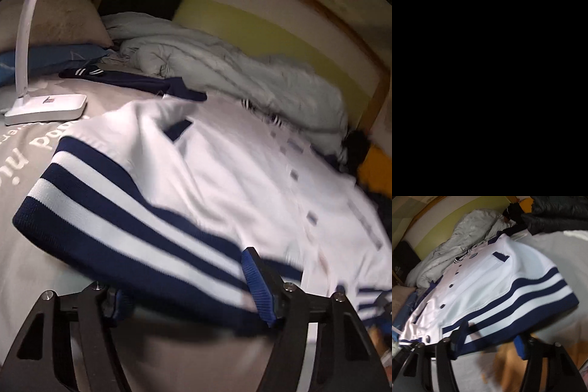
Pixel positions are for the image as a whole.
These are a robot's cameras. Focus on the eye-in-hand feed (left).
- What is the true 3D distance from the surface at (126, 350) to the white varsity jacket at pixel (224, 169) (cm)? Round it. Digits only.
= 19
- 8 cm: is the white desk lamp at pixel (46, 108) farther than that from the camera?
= Yes.
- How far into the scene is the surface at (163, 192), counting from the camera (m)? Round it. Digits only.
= 0.13
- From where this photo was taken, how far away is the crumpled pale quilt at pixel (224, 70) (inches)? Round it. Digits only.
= 22
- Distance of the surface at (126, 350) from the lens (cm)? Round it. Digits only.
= 7
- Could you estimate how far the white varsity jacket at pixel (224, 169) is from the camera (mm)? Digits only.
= 207
